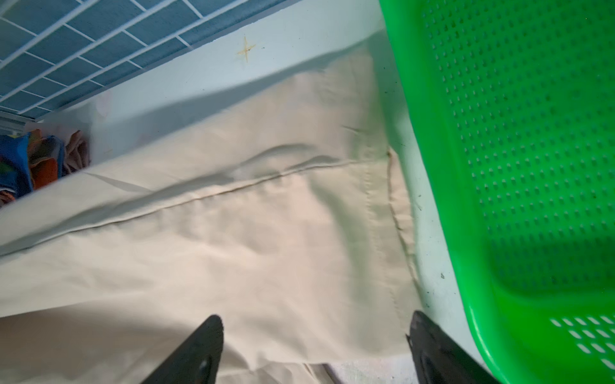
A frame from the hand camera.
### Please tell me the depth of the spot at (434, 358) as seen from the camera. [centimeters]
7.3

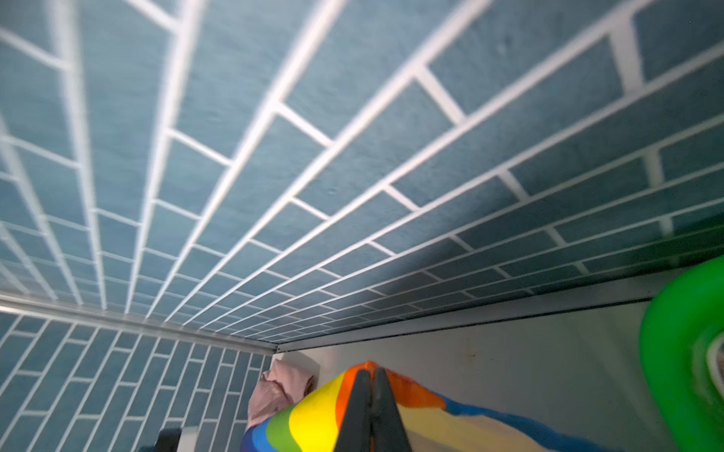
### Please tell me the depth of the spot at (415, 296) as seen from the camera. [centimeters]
33.3

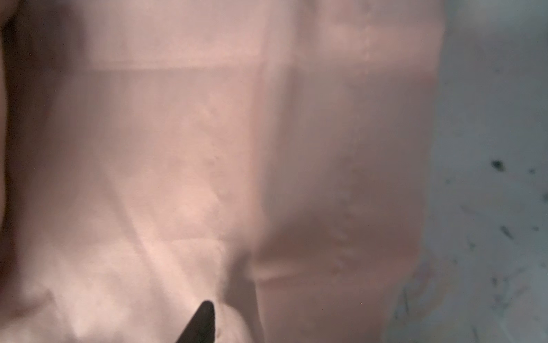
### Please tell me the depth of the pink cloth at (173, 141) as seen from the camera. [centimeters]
9.6

